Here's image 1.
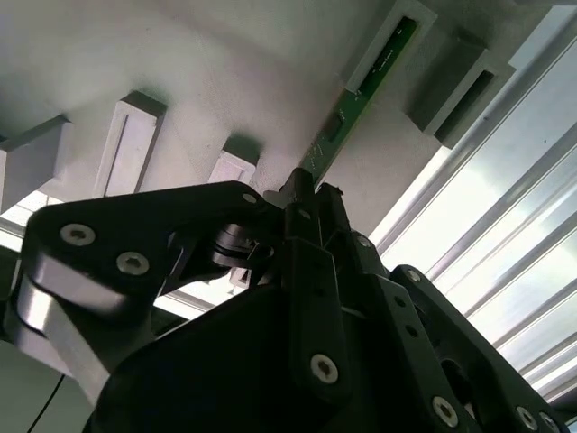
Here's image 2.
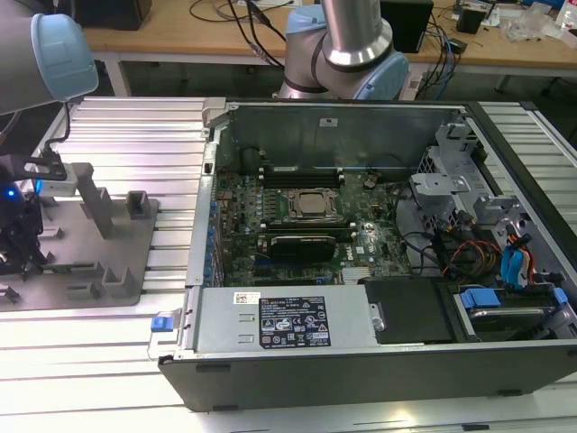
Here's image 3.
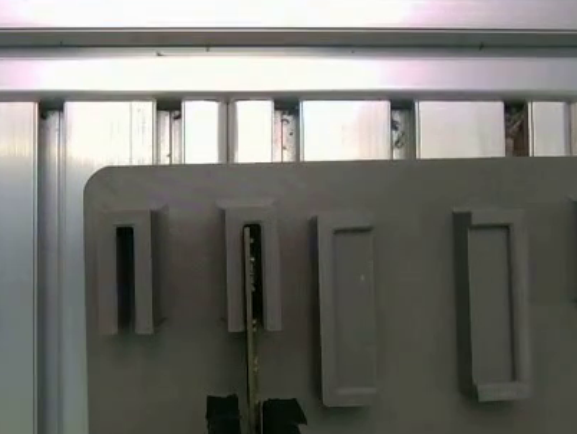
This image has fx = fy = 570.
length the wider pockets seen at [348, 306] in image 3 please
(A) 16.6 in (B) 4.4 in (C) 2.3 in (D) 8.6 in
C
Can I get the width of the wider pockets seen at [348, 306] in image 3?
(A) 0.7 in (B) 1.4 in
A
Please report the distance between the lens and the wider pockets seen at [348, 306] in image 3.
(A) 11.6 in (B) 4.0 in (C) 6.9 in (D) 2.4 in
C
